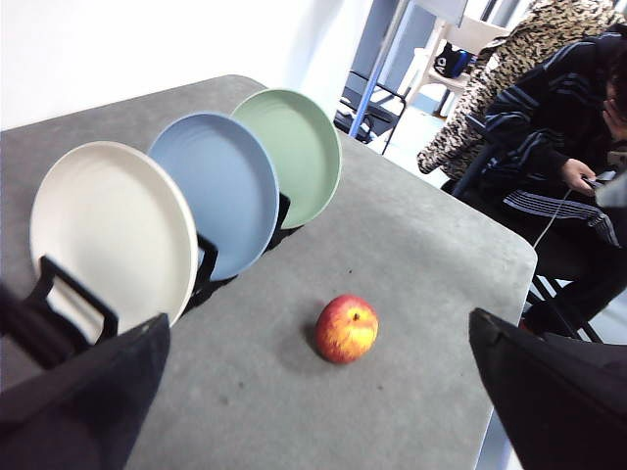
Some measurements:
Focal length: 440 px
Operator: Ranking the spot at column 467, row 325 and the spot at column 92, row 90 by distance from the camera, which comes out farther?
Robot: The spot at column 92, row 90
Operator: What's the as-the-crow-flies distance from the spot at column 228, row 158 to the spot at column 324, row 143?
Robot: 15.1 centimeters
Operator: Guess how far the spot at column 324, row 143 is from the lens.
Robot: 63.2 centimeters
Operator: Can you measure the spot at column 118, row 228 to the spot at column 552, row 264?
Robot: 143.3 centimeters
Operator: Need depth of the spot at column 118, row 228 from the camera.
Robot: 45.9 centimeters
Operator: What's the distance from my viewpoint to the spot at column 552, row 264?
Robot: 149.7 centimeters
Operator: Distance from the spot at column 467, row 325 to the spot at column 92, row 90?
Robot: 72.8 centimeters
